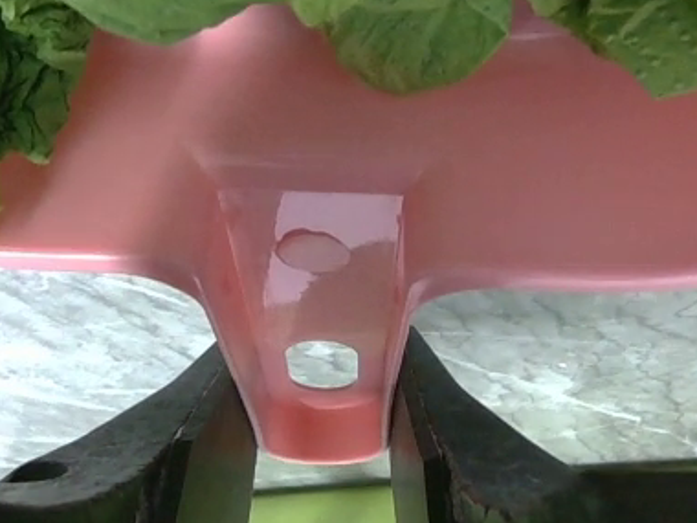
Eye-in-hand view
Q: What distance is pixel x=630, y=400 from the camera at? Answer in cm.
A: About 19.5cm
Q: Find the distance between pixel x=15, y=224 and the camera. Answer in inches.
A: About 3.2in
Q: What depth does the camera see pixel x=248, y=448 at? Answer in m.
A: About 0.120m
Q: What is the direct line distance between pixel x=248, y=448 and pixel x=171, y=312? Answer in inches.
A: About 2.1in
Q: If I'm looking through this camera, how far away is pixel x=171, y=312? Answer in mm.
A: About 163mm
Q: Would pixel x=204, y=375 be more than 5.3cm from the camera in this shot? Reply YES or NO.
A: YES
